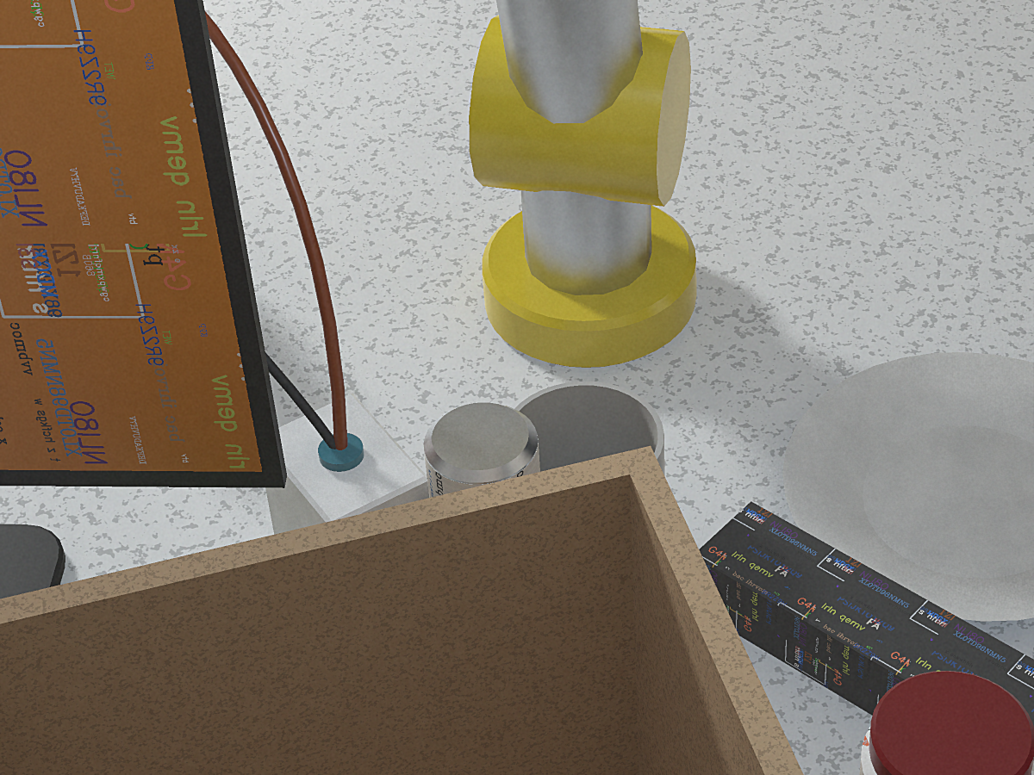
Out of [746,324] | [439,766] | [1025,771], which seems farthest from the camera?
[746,324]

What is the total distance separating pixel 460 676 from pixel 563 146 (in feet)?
1.12

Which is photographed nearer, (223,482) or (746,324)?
(223,482)

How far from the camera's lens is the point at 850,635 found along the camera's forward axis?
1058 mm

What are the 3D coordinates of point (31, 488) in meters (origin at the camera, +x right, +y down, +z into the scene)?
(-0.263, 0.055, 1.218)

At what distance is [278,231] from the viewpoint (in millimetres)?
1370

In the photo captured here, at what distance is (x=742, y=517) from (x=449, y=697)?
0.747ft

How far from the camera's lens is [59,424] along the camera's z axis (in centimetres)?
100.7

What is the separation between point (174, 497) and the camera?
120.7cm

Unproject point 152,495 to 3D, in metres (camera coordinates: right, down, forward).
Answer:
(-0.196, 0.058, 1.209)

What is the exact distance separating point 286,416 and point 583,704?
33.5cm

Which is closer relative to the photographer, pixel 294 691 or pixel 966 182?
pixel 294 691

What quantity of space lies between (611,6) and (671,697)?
372 millimetres

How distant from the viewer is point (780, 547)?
1.10 metres

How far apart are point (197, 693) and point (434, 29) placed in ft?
2.36

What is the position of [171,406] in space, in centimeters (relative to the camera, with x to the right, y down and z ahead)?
(-15.3, 0.8, 99.5)

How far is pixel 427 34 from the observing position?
1518mm

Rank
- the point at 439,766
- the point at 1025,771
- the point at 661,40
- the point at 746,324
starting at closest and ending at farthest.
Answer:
the point at 1025,771, the point at 439,766, the point at 661,40, the point at 746,324

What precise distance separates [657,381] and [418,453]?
0.14 meters

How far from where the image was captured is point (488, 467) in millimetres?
1021

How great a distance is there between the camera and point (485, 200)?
138.1cm

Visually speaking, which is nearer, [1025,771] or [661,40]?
[1025,771]

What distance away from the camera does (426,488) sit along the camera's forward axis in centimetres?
107.2
